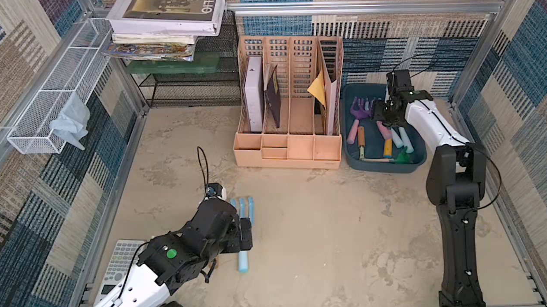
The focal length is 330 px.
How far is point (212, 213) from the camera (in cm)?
57.0
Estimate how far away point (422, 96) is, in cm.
80.8
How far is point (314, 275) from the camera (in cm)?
84.9
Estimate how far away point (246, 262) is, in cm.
85.3
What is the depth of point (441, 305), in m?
0.69
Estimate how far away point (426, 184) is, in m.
0.70
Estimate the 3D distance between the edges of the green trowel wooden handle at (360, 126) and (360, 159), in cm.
11.8
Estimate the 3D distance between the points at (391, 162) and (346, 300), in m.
0.44
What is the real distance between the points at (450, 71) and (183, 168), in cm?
99.0
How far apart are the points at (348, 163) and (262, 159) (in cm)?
27.5
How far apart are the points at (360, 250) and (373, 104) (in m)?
0.43
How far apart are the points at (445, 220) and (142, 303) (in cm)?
56.3
